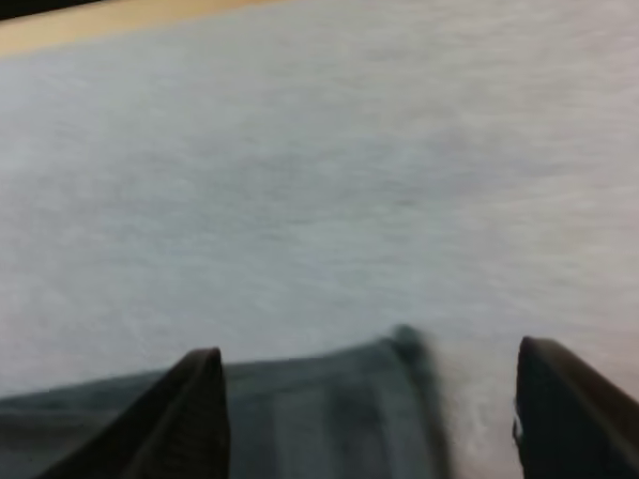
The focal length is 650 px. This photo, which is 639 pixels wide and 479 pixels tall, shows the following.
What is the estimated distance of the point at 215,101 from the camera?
437mm

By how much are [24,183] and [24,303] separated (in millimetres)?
96

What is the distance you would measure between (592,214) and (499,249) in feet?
0.158

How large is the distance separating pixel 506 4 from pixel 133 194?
0.260 m

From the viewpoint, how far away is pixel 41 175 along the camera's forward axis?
17.70 inches

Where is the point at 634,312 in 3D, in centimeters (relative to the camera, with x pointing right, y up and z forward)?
(14.3, -3.3, 29.6)

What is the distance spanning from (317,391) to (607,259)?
0.503ft

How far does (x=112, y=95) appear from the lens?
1.539 feet

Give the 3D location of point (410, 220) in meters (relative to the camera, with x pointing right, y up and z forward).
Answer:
(0.049, 0.010, 0.351)

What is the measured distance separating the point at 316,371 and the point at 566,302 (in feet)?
0.409

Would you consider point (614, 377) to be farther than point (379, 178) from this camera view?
No

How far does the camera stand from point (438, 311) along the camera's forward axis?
32.2cm

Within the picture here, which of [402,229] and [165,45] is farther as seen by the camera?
[165,45]

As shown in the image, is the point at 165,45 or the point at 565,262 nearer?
the point at 565,262

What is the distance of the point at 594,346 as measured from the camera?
0.293 m

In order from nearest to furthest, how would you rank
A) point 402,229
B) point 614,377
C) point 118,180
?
point 614,377 < point 402,229 < point 118,180

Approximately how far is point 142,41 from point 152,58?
0.075 feet

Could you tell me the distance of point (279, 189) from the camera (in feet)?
1.266

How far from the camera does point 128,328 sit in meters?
0.367

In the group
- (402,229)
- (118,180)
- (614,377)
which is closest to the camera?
(614,377)

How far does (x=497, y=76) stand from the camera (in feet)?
1.248

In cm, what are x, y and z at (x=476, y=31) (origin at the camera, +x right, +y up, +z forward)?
(9.6, 12.7, 40.1)

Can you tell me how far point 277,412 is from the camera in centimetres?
31.8
